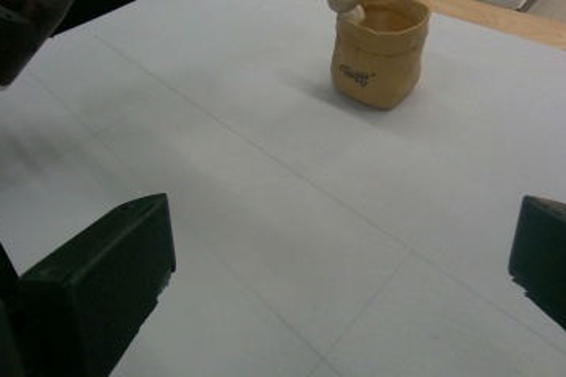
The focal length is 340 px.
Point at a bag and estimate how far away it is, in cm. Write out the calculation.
Location: (374, 65)
Endpoints: (335, 45), (419, 57)
Apparent size = √((419 - 335)² + (57 - 45)²) = 85 px
Actual size ≈ 7.3 cm
Distance from the camera = focal length · actual size / apparent size = 340 · 7.3 / 85 = 29.2 cm
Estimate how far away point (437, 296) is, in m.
0.214
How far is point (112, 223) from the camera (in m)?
0.073
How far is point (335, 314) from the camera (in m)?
0.213
